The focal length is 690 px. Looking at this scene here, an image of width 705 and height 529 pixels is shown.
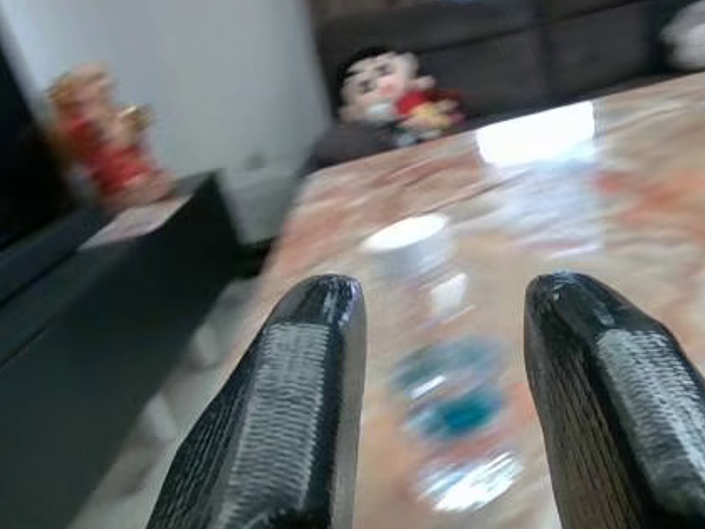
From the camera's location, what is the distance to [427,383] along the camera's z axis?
280 millimetres

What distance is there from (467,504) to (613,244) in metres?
0.291

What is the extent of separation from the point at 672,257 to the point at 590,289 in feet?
1.439

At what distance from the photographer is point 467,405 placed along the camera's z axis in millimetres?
282

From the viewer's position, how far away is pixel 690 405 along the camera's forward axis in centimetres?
6.0

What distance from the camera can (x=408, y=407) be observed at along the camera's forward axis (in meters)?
0.288

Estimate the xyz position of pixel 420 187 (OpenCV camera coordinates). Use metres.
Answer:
(0.085, -0.095, 0.833)

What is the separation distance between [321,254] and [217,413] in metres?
0.629

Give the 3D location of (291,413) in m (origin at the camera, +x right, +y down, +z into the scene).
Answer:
(-0.005, 0.013, 0.062)

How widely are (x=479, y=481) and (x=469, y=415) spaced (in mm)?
37

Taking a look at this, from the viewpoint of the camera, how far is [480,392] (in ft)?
0.938

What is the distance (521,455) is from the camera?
13.18 inches

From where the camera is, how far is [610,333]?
0.071 metres

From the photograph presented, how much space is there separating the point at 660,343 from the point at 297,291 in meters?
0.045

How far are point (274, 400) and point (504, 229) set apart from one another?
57.4 centimetres

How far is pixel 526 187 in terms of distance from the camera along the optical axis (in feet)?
2.375

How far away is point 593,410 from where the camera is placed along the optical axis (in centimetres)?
6.7

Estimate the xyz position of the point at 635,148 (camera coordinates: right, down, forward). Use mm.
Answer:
(325, -133, 760)
